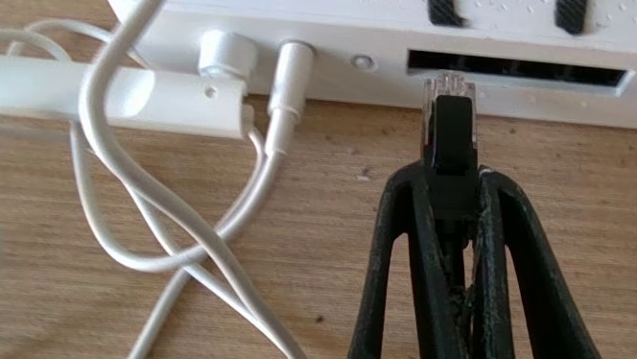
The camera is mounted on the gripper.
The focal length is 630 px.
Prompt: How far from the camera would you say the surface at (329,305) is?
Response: Approx. 14.9 centimeters

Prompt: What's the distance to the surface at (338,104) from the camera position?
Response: Approx. 17.4 centimeters

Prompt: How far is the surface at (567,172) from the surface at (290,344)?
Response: Approx. 8.7 centimeters

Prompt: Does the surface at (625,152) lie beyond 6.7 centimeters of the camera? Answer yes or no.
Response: Yes

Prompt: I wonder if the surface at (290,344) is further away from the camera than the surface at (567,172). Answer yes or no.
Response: No

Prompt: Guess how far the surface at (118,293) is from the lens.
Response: Approx. 15.5 centimeters

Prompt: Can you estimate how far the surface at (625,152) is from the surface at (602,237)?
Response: Approx. 2.6 centimeters

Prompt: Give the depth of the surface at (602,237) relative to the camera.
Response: Approx. 15.1 centimeters

